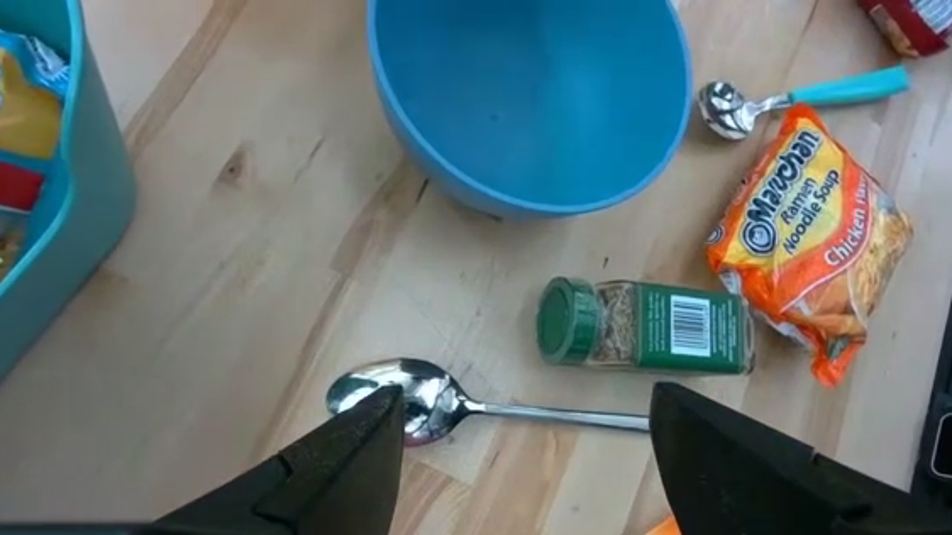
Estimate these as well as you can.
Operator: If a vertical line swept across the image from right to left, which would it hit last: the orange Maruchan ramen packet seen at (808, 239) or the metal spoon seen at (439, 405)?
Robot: the metal spoon
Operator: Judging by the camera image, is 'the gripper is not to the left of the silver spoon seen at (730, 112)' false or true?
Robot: false
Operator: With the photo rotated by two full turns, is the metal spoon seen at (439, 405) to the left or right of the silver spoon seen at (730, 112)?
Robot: left
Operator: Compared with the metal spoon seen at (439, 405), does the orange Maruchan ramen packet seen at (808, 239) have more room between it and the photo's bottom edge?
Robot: yes
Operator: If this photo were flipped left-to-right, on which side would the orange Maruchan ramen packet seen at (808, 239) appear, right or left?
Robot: left
